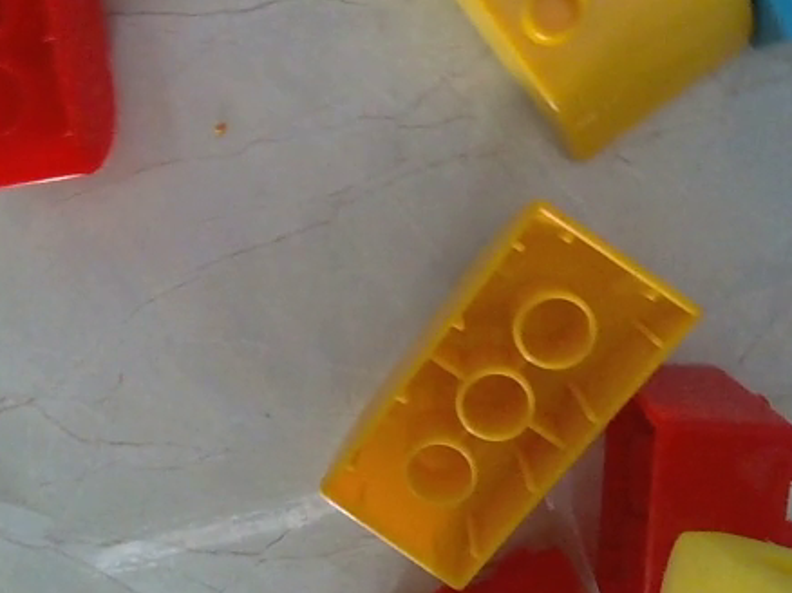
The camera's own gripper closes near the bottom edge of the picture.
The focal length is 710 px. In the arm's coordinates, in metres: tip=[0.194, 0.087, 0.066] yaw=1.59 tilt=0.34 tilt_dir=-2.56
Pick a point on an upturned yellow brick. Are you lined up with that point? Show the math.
Upturned yellow brick: pixel (505, 395)
Going straight down, the gripper lands at: (343, 467)
Error right in the picture ≈ 0.027 m
Error up in the picture ≈ 0.014 m
Picture right, in the arm's axes = (cos(yaw), sin(yaw)) = (cos(1.59), sin(1.59)) = (-0.019, 1.000)
Picture up, in the arm's axes = (-sin(yaw), cos(yaw)) = (-1.000, -0.019)
Move = error right · picture right + error up · picture up = 0.027 · (-0.019, 1.000) + 0.014 · (-1.000, -0.019) = (-0.015, 0.027) m
New position = tip + move = (0.194, 0.087) + (-0.015, 0.027) = (0.179, 0.114) m
Distance to move = √((-0.015)² + 0.027²) = 0.031 m
Lined up (within 0.02 m)? 0.031 ≥ 0.02, so no
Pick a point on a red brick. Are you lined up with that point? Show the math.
Red brick: pixel (0, 40)
Going straight down, the gripper lands at: (343, 467)
Error right in the picture ≈ -0.061 m
Error up in the picture ≈ 0.076 m
Picture right, in the arm's axes = (cos(yaw), sin(yaw)) = (cos(1.59), sin(1.59)) = (-0.019, 1.000)
Picture up, in the arm's axes = (-sin(yaw), cos(yaw)) = (-1.000, -0.019)
Move = error right · picture right + error up · picture up = -0.061 · (-0.019, 1.000) + 0.076 · (-1.000, -0.019) = (-0.075, -0.062) m
New position = tip + move = (0.194, 0.087) + (-0.075, -0.062) = (0.119, 0.025) m
Distance to move = √((-0.075)² + (-0.062)²) = 0.097 m
Lined up (within 0.02 m)? 0.097 ≥ 0.02, so no
